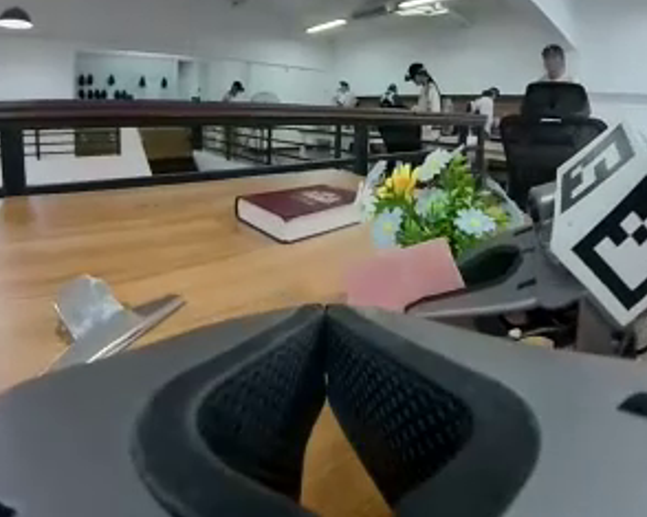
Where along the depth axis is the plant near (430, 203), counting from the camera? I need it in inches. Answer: That's 12.0 inches.
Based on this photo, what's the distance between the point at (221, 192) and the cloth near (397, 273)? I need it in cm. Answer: Roughly 65.5 centimeters in a straight line.
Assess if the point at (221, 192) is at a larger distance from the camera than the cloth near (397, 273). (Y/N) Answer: Y.
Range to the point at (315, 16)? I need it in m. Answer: Its depth is about 4.871 meters.
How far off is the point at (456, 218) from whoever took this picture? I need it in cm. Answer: It's roughly 29.4 centimeters from the lens.
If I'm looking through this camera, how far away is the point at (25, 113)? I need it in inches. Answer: It's roughly 24.0 inches from the lens.
